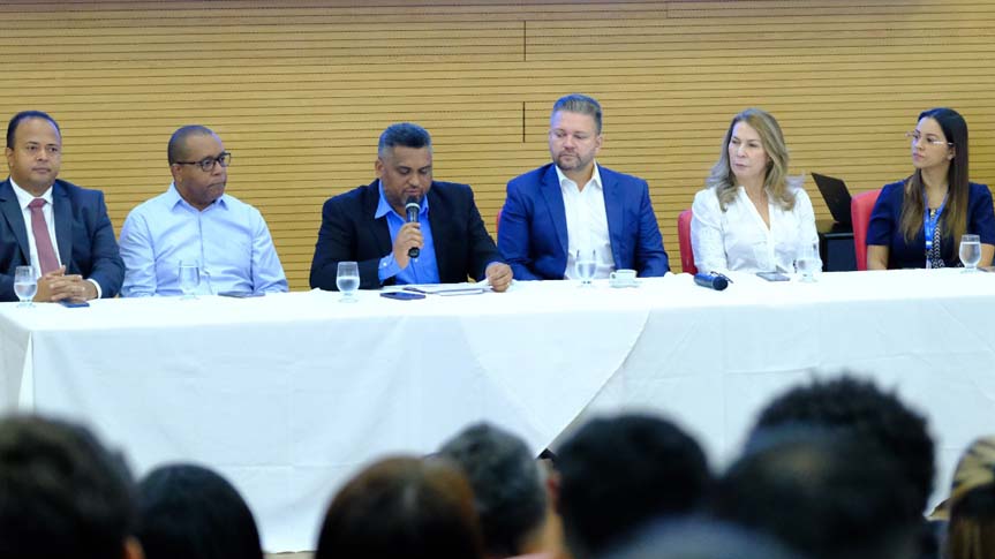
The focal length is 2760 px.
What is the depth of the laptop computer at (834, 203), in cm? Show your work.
Edges: (824, 174), (846, 232)
True span across the line of sight ≈ 27.8 cm
Span in pixels = √((846 − 824)² + (232 − 174)²) = 62 px
Depth = focal length × true span ÷ span in pixels = 2760 × 27.8 ÷ 62 = 1237.5 cm
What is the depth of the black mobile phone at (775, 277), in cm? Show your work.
Edges: (758, 277), (789, 276)
True span across the line of sight ≈ 10.4 cm
Span in pixels = √((789 − 758)² + (277 − 276)²) = 31 px
Depth = focal length × true span ÷ span in pixels = 2760 × 10.4 ÷ 31 = 925.9 cm
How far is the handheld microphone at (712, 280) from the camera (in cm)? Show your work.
Edges: (692, 275), (729, 284)
True span across the line of sight ≈ 11.8 cm
Span in pixels = √((729 − 692)² + (284 − 275)²) = 38 px
Depth = focal length × true span ÷ span in pixels = 2760 × 11.8 ÷ 38 = 857.1 cm
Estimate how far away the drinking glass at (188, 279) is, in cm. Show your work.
Edges: (188, 262), (191, 297)
True span across the line of sight ≈ 10.7 cm
Span in pixels = √((191 − 188)² + (297 − 262)²) = 35 px
Depth = focal length × true span ÷ span in pixels = 2760 × 10.7 ÷ 35 = 843.8 cm
